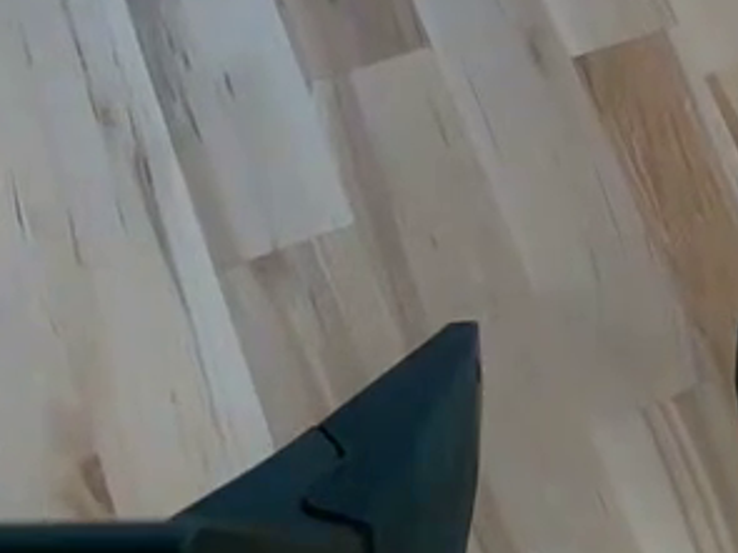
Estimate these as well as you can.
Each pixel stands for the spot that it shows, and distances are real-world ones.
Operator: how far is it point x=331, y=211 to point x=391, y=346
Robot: 0.046 m
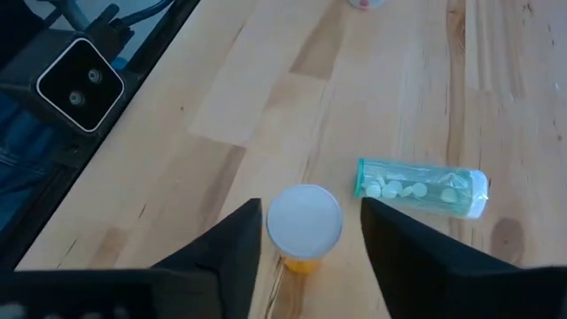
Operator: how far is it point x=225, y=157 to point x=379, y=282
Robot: 0.119 m
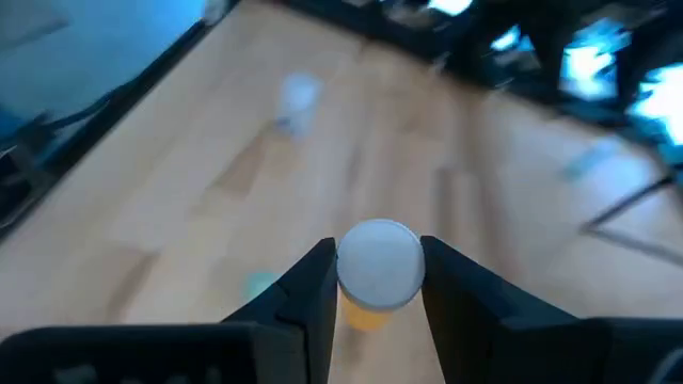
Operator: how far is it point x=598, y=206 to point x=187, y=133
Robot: 0.503 m
